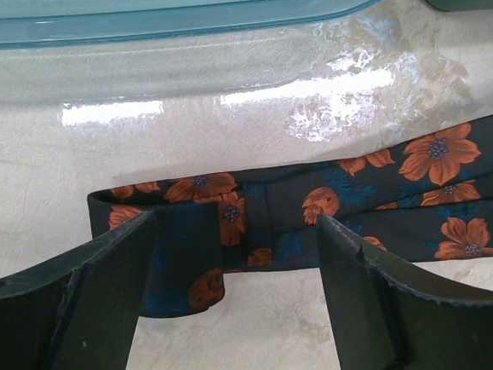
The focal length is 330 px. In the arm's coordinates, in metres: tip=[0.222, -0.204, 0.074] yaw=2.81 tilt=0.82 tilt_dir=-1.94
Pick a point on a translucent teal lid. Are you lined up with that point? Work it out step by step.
Translucent teal lid: pixel (32, 2)
Spot straight below the gripper: (234, 207)
Error right in the image ≈ -0.121 m
Error up in the image ≈ 0.120 m
Image right, in the arm's axes = (cos(yaw), sin(yaw)) = (cos(2.81), sin(2.81)) = (-0.946, 0.326)
Image up, in the arm's axes = (-sin(yaw), cos(yaw)) = (-0.326, -0.946)
Move = error right · image right + error up · image up = -0.121 · (-0.946, 0.326) + 0.120 · (-0.326, -0.946) = (0.075, -0.153) m
Goal = tip + move = (0.222, -0.204) + (0.075, -0.153) = (0.297, -0.357) m
Distance to move = √(0.075² + (-0.153)²) = 0.170 m
Lined up (within 0.02 m)? 0.170 ≥ 0.02, so no
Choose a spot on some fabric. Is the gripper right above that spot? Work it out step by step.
Fabric: pixel (432, 197)
Spot straight below the gripper: (234, 207)
Error right in the image ≈ 0.123 m
Error up in the image ≈ 0.005 m
Image right, in the arm's axes = (cos(yaw), sin(yaw)) = (cos(2.81), sin(2.81)) = (-0.946, 0.326)
Image up, in the arm's axes = (-sin(yaw), cos(yaw)) = (-0.326, -0.946)
Move = error right · image right + error up · image up = 0.123 · (-0.946, 0.326) + 0.005 · (-0.326, -0.946) = (-0.118, 0.035) m
Goal = tip + move = (0.222, -0.204) + (-0.118, 0.035) = (0.104, -0.169) m
Distance to move = √((-0.118)² + 0.035²) = 0.123 m
Lined up (within 0.02 m)? 0.123 ≥ 0.02, so no
